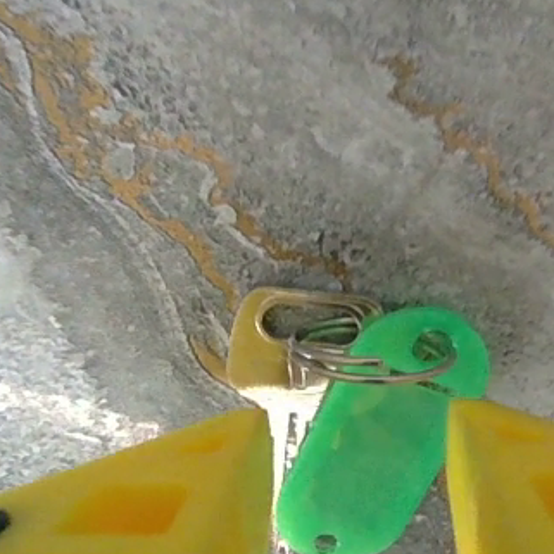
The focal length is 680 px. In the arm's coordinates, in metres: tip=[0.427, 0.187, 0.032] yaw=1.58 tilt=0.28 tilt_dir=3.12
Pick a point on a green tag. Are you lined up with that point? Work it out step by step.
Green tag: at (368, 465)
Where the gripper would land: (359, 414)
Gap right in the picture ≈ 0.001 m
Gap up in the picture ≈ -0.007 m
Picture right, in the arm's axes = (cos(yaw), sin(yaw)) = (cos(1.58), sin(1.58)) = (-0.009, 1.000)
Picture up, in the arm's axes = (-sin(yaw), cos(yaw)) = (-1.000, -0.009)
Move = gap right × picture right + gap up × picture up = 0.001 × (-0.009, 1.000) + (-0.007) × (-1.000, -0.009) = (0.007, 0.001) m
Goal = tip + move = (0.427, 0.187) + (0.007, 0.001) = (0.434, 0.188) m
Length of the move = √(0.007² + 0.001²) = 0.007 m
Lined up (within 0.02 m)? 0.007 < 0.02, so yes
